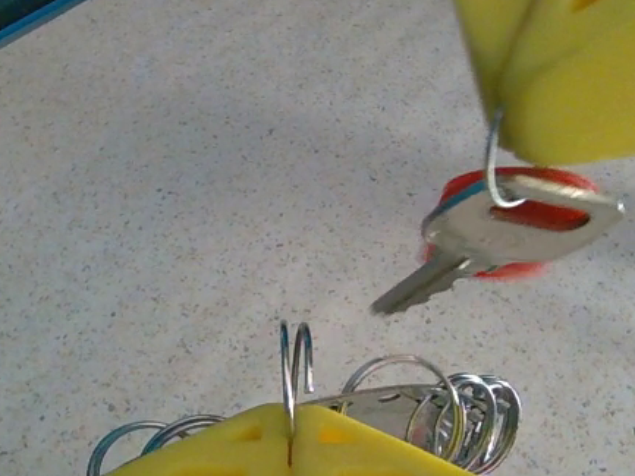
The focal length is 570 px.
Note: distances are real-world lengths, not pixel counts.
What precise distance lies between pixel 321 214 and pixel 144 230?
5.12 inches

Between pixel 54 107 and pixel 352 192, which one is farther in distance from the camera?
pixel 54 107

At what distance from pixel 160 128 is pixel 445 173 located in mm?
237

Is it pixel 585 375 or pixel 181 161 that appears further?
pixel 181 161

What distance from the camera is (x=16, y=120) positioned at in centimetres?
46.9

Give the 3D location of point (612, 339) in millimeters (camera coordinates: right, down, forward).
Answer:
(188, 65, 376)

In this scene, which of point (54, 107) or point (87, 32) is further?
point (87, 32)

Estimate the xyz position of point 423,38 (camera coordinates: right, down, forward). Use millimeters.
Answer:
(105, -200, 576)

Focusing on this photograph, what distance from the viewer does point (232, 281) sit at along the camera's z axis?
0.38m

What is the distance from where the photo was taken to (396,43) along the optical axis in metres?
0.57

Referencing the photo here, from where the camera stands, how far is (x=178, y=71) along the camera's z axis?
52.3 centimetres

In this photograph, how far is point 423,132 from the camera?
489mm

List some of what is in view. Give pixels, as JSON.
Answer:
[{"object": "keyring", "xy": [294, 356]}, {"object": "red tag", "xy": [518, 218]}]

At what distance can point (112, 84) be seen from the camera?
0.51 m

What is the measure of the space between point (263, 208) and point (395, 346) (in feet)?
0.46

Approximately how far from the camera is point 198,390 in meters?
0.34

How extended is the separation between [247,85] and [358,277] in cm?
22.5

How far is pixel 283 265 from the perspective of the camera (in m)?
0.40
